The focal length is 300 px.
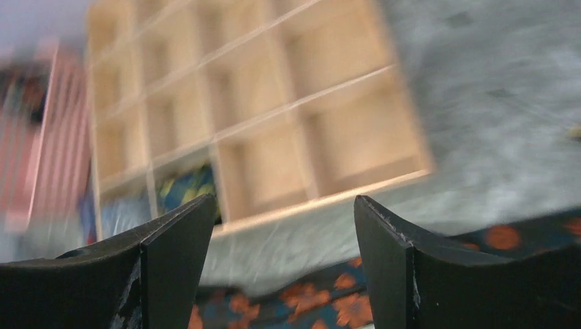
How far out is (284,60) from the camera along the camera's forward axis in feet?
1.149

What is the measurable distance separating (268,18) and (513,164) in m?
0.310

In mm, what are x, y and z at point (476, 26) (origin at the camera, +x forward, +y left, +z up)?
(307, -189, 143)

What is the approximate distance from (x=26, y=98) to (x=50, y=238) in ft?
0.840

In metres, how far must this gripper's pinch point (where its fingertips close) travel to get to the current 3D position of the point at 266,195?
0.226

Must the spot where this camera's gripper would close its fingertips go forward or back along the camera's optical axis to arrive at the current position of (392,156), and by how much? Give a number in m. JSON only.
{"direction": "forward", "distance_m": 0.170}

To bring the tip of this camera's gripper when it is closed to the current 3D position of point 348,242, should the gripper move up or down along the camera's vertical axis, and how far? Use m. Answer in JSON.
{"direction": "down", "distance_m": 0.069}

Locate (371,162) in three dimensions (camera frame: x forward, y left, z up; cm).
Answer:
(32.7, -8.3, 0.0)

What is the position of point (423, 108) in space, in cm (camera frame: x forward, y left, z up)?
(31.6, -13.7, 5.8)

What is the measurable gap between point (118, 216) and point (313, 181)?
0.265 m

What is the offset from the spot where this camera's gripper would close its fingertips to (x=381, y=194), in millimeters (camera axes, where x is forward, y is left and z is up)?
(173, -99, -15)

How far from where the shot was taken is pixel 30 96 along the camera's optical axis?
52.3cm

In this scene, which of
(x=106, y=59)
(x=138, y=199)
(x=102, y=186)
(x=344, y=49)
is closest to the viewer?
(x=344, y=49)

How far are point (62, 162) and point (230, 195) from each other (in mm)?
330

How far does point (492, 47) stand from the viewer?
299 millimetres

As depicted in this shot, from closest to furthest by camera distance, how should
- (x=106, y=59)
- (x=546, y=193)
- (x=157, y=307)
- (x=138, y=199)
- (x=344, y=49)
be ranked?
1. (x=157, y=307)
2. (x=546, y=193)
3. (x=344, y=49)
4. (x=138, y=199)
5. (x=106, y=59)

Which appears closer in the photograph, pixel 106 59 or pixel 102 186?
pixel 102 186

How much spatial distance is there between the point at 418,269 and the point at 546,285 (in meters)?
0.034

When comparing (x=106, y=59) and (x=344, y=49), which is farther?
(x=106, y=59)

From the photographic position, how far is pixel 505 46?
0.295 meters

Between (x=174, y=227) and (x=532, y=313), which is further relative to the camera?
(x=174, y=227)

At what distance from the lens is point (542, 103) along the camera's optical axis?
276mm

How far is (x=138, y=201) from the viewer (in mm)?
381

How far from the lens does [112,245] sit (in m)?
0.081

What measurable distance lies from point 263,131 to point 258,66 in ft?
0.291

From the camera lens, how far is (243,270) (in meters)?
0.375

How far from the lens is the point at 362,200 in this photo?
0.434 feet
